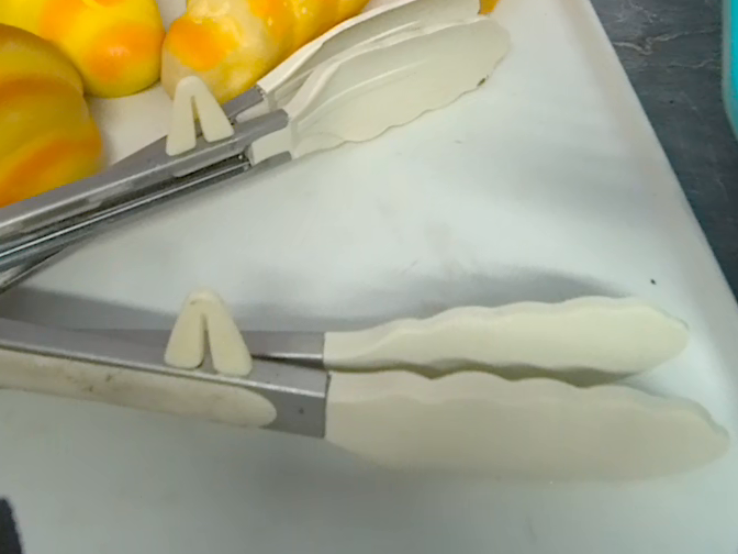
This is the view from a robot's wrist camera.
(1) Which object lies further away from the lens, the point at x=543, y=430 or the point at x=249, y=67?
Solution: point at x=249, y=67
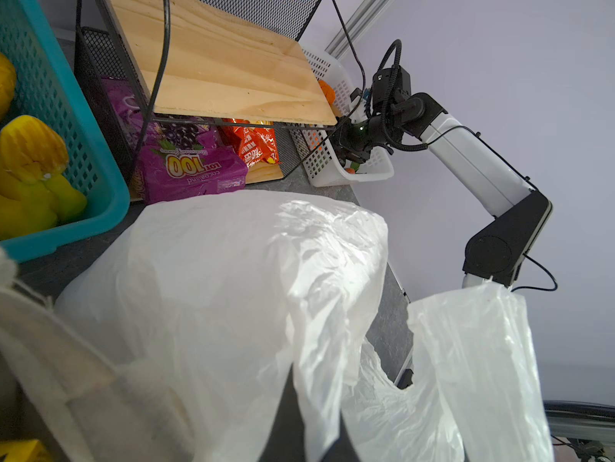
(2) Which object lies further away from the lens, the point at x=273, y=61 or the point at x=599, y=111?
Solution: point at x=599, y=111
